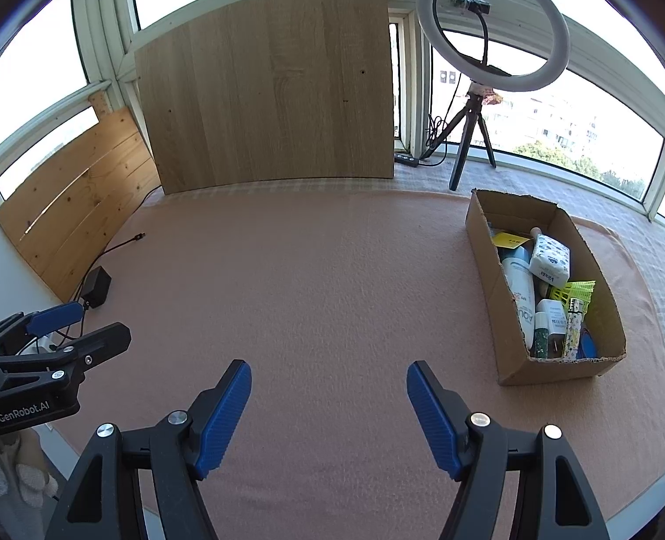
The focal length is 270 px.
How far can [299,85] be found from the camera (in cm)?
40.5

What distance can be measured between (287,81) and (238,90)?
0.328ft

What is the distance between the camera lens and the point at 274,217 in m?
0.436

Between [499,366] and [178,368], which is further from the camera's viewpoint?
[178,368]

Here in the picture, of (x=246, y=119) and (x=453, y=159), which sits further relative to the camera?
(x=453, y=159)

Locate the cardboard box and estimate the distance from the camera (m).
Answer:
(506, 358), 0.210 m

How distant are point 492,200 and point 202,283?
17.19 inches

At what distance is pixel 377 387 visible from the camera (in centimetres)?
23.7

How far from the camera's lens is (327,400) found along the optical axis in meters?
0.233

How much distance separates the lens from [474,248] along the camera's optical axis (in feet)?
1.085

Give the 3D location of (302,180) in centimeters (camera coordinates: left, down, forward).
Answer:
(5.8, -17.8, 51.5)

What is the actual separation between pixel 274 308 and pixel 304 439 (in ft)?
0.510

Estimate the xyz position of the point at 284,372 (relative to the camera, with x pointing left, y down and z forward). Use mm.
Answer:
(49, 103, 255)

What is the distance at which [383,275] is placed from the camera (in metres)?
0.329

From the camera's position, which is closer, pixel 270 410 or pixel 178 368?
pixel 270 410

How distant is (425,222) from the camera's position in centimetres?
39.2

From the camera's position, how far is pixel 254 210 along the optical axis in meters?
0.460

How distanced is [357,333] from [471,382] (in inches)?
5.18
